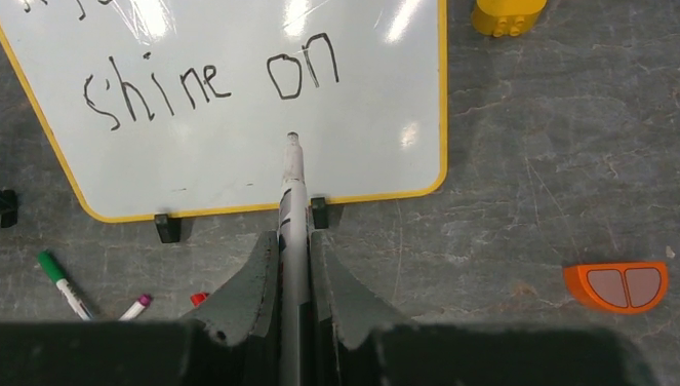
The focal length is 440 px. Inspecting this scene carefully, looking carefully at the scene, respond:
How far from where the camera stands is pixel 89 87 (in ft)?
1.160

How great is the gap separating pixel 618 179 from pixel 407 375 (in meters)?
0.454

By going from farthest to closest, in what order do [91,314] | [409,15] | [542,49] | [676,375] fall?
[542,49], [91,314], [676,375], [409,15]

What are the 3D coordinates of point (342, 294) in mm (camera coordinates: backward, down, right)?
(-91, 21, 0)

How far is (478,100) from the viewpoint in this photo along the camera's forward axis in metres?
0.447

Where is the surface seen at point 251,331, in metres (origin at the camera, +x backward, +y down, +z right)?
(-0.069, 0.022, -0.014)

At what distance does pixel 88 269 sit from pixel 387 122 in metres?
0.336

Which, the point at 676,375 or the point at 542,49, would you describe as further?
the point at 542,49

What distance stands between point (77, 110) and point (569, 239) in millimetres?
445

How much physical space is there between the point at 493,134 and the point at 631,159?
0.119m

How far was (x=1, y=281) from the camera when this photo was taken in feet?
1.449

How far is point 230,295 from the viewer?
0.088 m

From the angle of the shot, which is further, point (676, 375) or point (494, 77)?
point (494, 77)

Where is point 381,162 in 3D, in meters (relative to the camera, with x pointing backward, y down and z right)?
(-0.384, -0.026, 0.034)

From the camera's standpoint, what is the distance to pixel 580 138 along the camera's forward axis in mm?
428

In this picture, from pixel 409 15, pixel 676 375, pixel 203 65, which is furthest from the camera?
pixel 676 375

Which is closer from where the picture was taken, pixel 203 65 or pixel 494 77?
pixel 203 65

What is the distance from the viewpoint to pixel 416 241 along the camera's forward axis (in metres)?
0.416

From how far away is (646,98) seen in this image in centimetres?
43.2

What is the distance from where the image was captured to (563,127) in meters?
0.431

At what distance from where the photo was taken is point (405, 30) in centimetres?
32.4

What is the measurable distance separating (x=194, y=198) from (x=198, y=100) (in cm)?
9.9

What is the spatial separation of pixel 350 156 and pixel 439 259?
0.125m
